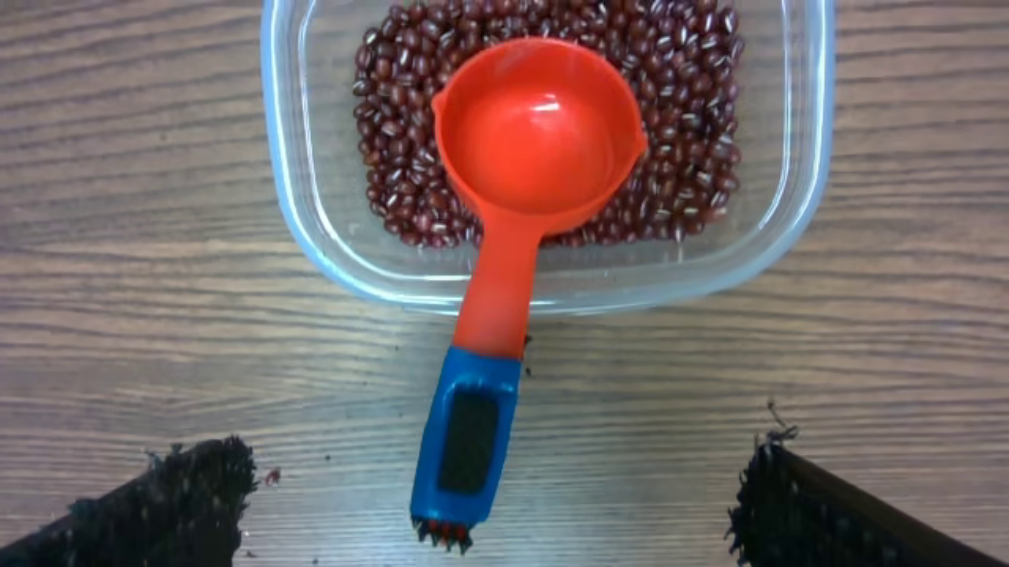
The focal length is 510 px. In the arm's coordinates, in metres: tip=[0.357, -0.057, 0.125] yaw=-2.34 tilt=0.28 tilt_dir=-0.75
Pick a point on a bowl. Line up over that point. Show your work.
Bowl: at (642, 274)
Spot straight below the gripper: (501, 384)
Offset right in the picture ≈ 0.041 m
Offset up in the picture ≈ 0.028 m
Picture right, in the arm's axes = (cos(yaw), sin(yaw)) = (cos(-2.34), sin(-2.34)) = (-0.696, -0.718)
Picture up, in the arm's axes = (-sin(yaw), cos(yaw)) = (0.718, -0.696)
Move = offset right × picture right + offset up × picture up = 0.041 × (-0.696, -0.718) + 0.028 × (0.718, -0.696) = (-0.008, -0.049) m
Goal = tip + move = (0.357, -0.057) + (-0.008, -0.049) = (0.349, -0.106) m
Distance to move = √((-0.008)² + (-0.049)²) = 0.050 m
Lined up before moving (within 0.02 m)? 0.050 ≥ 0.02, so no
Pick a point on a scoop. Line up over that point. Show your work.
Scoop: at (538, 117)
Spot straight below the gripper: (501, 384)
Offset right in the picture ≈ 0.010 m
Offset up in the picture ≈ 0.078 m
Picture right, in the arm's axes = (cos(yaw), sin(yaw)) = (cos(-2.34), sin(-2.34)) = (-0.696, -0.718)
Picture up, in the arm's axes = (-sin(yaw), cos(yaw)) = (0.718, -0.696)
Move = offset right × picture right + offset up × picture up = 0.010 × (-0.696, -0.718) + 0.078 × (0.718, -0.696) = (0.049, -0.061) m
Goal = tip + move = (0.357, -0.057) + (0.049, -0.061) = (0.406, -0.118) m
Distance to move = √(0.049² + (-0.061)²) = 0.078 m
Lined up before moving (within 0.02 m)? 0.078 ≥ 0.02, so no
